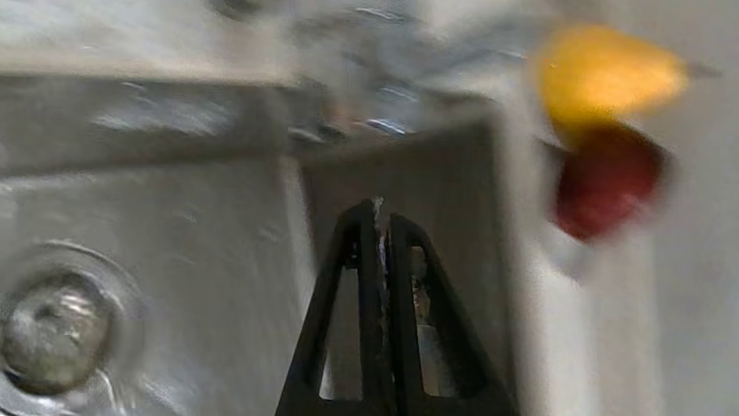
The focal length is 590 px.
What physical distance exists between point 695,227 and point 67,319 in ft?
1.644

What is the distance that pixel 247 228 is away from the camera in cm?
53.7

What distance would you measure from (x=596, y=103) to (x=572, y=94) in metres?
0.019

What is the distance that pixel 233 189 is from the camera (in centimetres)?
52.7

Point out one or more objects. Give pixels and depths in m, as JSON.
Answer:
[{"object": "drain", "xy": [49, 332], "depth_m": 0.387}]

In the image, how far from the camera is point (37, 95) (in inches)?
8.43

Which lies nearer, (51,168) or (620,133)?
(51,168)

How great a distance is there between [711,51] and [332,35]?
40.4 centimetres

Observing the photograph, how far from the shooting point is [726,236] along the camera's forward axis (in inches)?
19.65

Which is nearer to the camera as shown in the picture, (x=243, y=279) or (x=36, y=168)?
(x=36, y=168)

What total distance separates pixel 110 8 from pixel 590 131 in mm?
376

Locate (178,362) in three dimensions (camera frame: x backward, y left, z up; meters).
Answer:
(-0.466, 0.157, -0.127)

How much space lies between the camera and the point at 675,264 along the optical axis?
0.523 metres

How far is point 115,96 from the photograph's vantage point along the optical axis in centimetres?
23.7

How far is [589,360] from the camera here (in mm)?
534

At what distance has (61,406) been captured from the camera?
1.273 ft

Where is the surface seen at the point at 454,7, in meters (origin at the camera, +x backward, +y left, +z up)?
(-0.416, -0.056, 0.135)

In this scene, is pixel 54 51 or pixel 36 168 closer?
pixel 54 51
